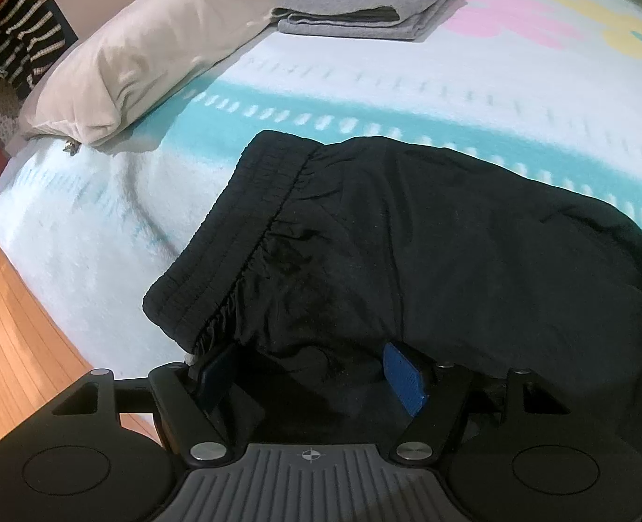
1. What depth would a depth sensor at the camera report for point (255, 297)?
about 6.2 inches
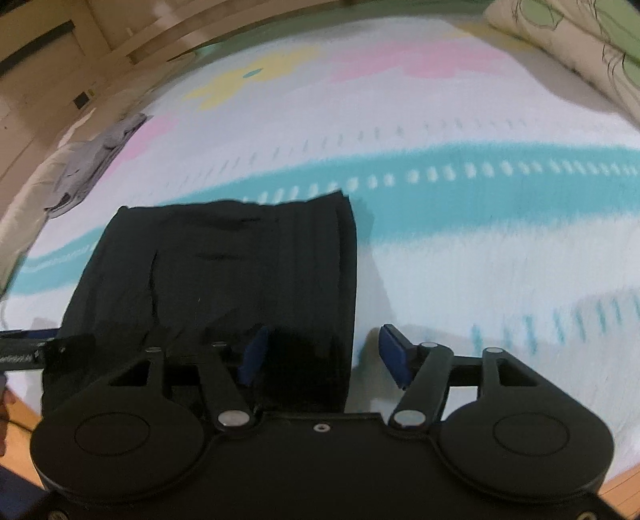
2. What depth would a depth sensor at the camera report for point (370, 475)?
about 1.7 inches
